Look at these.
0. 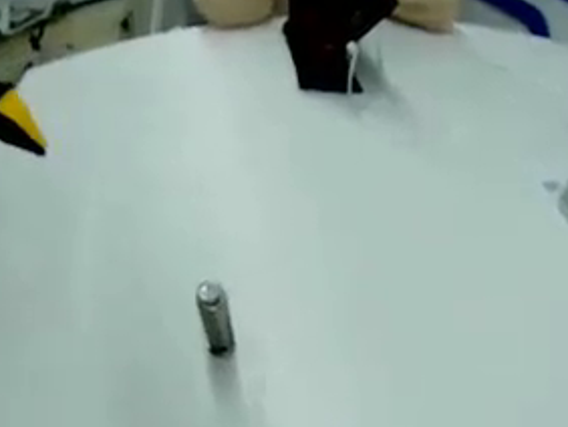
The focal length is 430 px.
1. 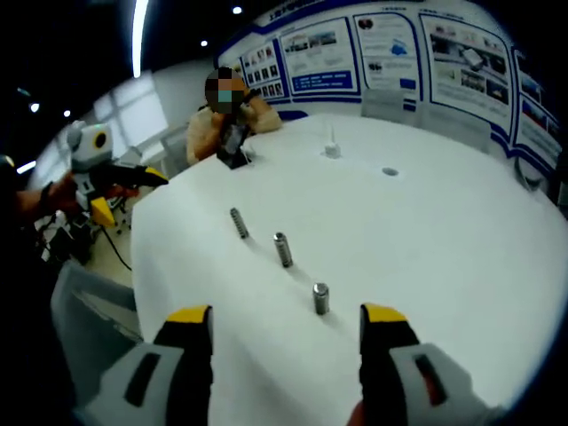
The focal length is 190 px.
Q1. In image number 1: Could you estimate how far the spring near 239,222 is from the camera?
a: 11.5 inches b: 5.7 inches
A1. a

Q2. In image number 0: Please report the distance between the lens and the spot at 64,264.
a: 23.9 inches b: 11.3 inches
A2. b

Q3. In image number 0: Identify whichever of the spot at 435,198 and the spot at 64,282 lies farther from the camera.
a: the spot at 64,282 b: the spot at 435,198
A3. b

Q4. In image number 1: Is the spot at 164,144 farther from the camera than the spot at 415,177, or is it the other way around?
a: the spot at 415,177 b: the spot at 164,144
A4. b

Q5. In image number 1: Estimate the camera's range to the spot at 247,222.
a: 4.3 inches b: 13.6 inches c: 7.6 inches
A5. b

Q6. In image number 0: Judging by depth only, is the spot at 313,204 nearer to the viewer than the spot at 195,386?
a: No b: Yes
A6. a

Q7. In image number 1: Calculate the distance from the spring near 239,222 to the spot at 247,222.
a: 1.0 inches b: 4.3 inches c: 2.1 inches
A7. c

